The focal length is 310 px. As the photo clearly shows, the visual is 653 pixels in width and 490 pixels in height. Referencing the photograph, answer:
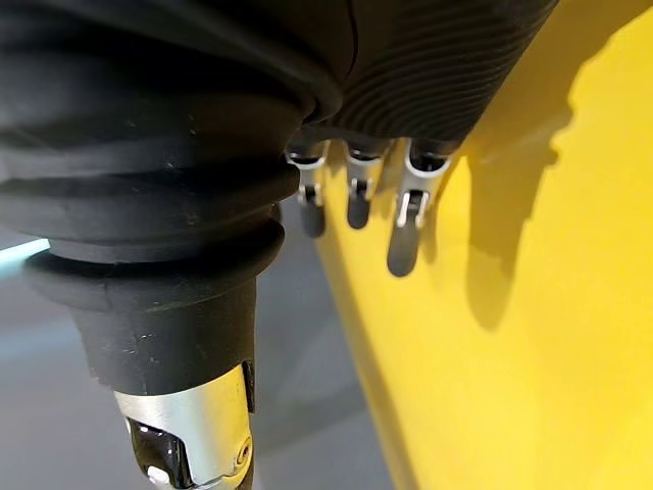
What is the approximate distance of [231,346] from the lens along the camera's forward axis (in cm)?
8.0

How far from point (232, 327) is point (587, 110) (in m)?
0.145

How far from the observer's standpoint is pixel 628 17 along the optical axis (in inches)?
3.65

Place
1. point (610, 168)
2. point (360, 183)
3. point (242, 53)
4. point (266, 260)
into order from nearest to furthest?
point (242, 53), point (266, 260), point (610, 168), point (360, 183)

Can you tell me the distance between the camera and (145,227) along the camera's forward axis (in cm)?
5.2

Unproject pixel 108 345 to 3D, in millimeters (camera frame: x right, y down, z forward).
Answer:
(-45, 19, 67)

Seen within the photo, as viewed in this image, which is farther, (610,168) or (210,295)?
(610,168)

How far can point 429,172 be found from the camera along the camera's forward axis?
132mm

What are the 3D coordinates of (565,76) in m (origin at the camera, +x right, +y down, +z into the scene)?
(0.094, -0.069, 0.116)

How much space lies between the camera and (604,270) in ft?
0.415

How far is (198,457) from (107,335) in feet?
0.147

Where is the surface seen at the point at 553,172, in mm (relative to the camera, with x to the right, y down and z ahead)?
(101, -37, 132)

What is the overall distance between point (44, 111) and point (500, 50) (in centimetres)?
9.0

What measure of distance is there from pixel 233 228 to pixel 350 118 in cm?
5.2

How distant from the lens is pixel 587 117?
0.376 ft

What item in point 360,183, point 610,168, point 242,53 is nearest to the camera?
point 242,53

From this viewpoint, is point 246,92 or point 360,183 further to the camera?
point 360,183

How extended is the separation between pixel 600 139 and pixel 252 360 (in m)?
0.145

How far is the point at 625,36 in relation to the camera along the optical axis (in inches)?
3.74

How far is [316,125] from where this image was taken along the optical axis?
96 mm

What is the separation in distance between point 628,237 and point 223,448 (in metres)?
0.158

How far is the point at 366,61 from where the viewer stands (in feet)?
0.234

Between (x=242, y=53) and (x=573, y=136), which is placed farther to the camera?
(x=573, y=136)
